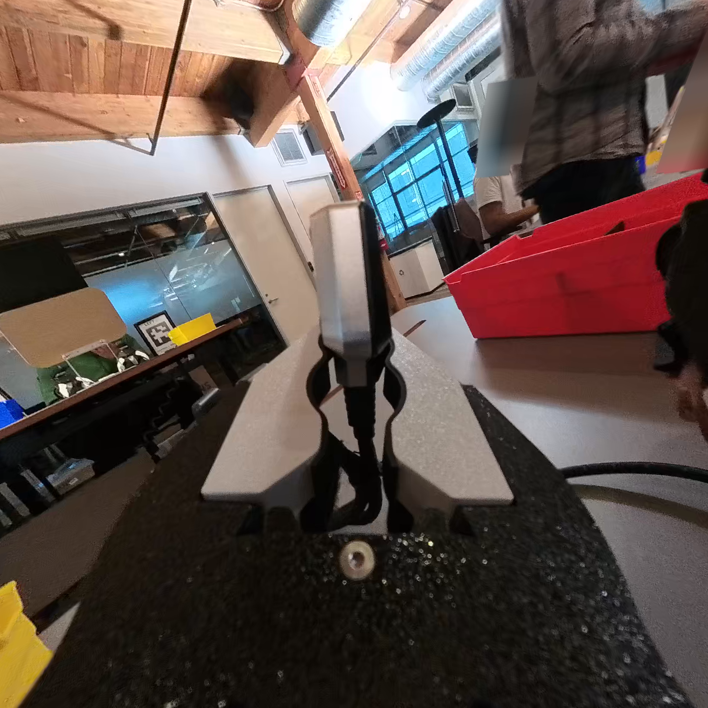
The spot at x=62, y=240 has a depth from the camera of ten feet.
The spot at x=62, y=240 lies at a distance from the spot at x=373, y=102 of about fourteen feet.
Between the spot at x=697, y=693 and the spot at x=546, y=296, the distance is one foot.
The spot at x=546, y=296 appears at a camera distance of one foot.
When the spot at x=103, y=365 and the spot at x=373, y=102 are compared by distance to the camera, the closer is the spot at x=103, y=365.
